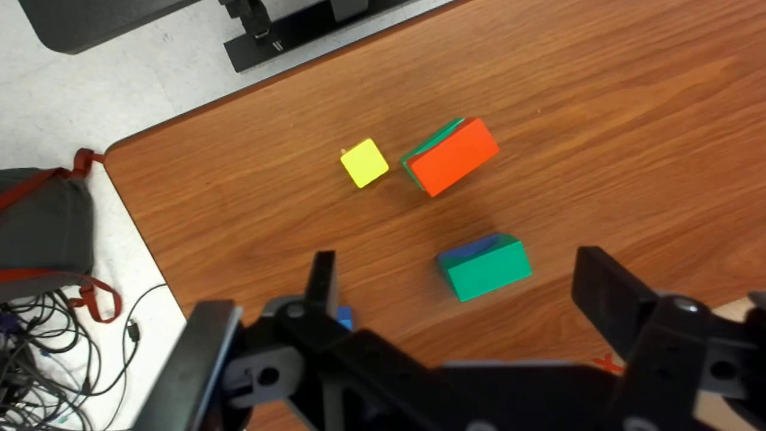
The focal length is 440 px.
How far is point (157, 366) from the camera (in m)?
1.246
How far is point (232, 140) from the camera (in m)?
0.361
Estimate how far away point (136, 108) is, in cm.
105.6
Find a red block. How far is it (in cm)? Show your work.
Location: (454, 157)
Edge pixels: (418, 180), (488, 131)
Size in the image = √((488 - 418)² + (180 - 131)²) = 85 px
True size ≈ 6.0 cm
Distance = focal length × true size / size in the image = 440 × 6.0 / 85 = 31.1 cm
